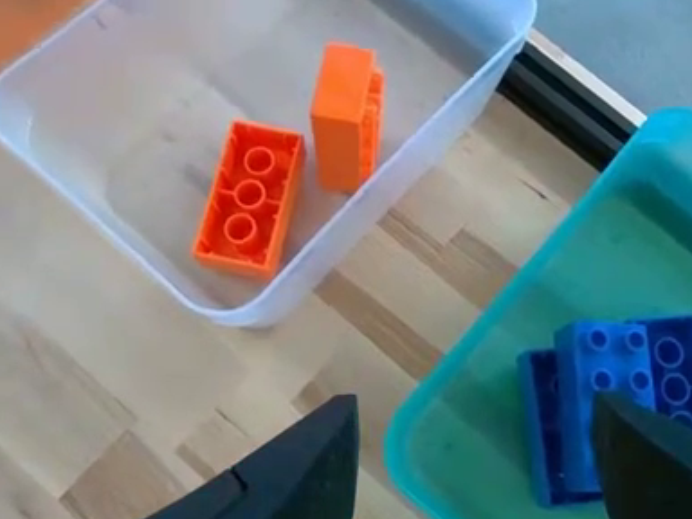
Input: If the arm adds an item to the left end of the row formed by the blue block located at (534, 361) and the small blue studded plastic brick located at (687, 404), which one does it go next to, the blue block located at (534, 361) or the small blue studded plastic brick located at (687, 404)? Return JSON.
Output: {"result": "the blue block"}
Input: After the wrist spins the camera half a turn around its viewing axis, where would the blue block located at (534, 361) be relative to the small blue studded plastic brick located at (687, 404): left or right? Return JSON.
Output: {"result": "right"}
